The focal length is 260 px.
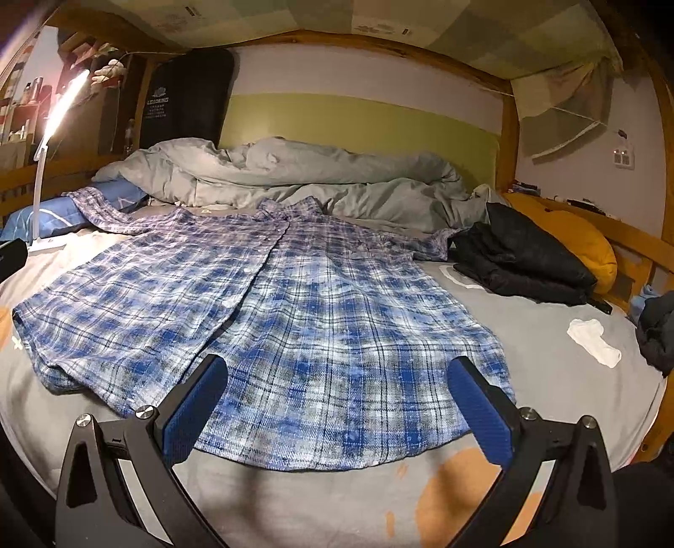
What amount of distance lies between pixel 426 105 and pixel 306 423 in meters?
1.440

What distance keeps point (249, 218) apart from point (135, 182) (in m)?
0.616

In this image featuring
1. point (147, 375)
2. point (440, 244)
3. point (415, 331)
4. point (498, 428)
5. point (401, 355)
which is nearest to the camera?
point (498, 428)

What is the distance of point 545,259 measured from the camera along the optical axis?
368 millimetres

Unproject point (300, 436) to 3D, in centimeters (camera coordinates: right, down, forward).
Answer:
(-2.4, 10.3, 15.1)

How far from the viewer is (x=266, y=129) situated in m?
1.121

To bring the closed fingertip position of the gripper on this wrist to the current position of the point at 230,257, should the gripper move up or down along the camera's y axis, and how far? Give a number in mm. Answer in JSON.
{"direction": "up", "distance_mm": 79}

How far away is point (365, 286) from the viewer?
38.4 cm

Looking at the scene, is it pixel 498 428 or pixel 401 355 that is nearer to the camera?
pixel 498 428

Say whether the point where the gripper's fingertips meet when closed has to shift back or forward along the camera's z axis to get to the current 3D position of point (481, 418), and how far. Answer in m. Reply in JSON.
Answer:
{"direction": "back", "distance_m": 0.056}

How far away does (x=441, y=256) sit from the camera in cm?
57.7

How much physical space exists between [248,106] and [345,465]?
1459 mm

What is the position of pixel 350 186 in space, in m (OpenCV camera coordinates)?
(0.050, -0.329, 0.866)

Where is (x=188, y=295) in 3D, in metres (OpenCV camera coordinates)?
(-0.181, 0.018, 0.284)

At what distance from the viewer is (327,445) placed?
0.147 metres

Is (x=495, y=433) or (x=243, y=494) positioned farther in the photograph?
(x=243, y=494)

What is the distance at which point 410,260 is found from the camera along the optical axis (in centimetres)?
51.0

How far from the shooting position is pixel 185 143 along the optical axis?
0.862 meters

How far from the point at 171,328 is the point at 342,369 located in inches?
6.74

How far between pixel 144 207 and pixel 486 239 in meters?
1.202

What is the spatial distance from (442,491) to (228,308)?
264mm

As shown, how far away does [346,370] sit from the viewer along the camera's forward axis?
0.201 metres

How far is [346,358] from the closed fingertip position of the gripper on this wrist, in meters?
0.089

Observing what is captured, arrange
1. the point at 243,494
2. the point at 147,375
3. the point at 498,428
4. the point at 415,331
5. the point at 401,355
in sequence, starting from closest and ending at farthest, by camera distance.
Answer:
1. the point at 498,428
2. the point at 243,494
3. the point at 147,375
4. the point at 401,355
5. the point at 415,331

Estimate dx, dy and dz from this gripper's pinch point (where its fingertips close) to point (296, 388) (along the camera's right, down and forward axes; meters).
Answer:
(-0.030, 0.044, 0.053)

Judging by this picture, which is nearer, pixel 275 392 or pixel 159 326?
pixel 275 392

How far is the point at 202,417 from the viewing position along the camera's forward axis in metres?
0.080
